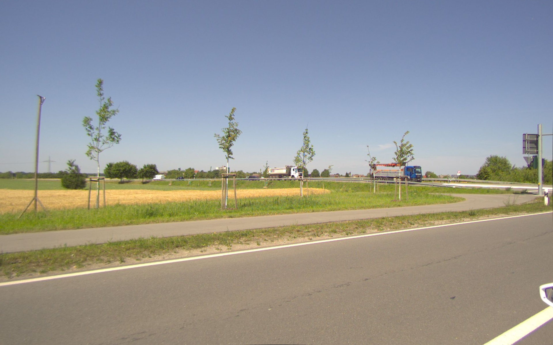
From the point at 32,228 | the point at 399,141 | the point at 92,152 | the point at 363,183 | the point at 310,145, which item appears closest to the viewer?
the point at 32,228

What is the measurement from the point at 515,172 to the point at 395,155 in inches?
2296

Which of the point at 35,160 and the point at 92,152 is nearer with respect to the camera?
the point at 35,160

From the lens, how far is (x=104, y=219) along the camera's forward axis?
1005 centimetres

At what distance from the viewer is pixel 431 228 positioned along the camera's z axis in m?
8.01

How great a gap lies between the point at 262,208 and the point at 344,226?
19.6 ft

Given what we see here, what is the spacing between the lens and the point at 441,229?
25.0 feet

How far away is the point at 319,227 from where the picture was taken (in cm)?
773

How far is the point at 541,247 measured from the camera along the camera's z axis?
5.95 metres

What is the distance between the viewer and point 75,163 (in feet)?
207

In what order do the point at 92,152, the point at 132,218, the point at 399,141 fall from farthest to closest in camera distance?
the point at 399,141, the point at 92,152, the point at 132,218

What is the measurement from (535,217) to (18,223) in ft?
57.7

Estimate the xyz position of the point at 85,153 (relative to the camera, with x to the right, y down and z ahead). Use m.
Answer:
(-10.21, -1.05, 14.97)

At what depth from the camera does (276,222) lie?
31.4 feet

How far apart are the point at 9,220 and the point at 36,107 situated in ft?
13.5

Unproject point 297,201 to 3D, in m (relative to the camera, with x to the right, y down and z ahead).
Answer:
(1.08, 1.48, 16.09)

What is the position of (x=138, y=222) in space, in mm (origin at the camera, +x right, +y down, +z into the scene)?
(-4747, 1580, 9598)

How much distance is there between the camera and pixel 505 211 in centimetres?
1182

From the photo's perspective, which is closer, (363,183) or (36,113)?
(36,113)

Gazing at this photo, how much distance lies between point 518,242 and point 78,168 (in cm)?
7752

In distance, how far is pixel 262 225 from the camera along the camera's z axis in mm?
9009

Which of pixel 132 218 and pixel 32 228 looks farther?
pixel 132 218

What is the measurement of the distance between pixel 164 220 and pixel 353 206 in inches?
374
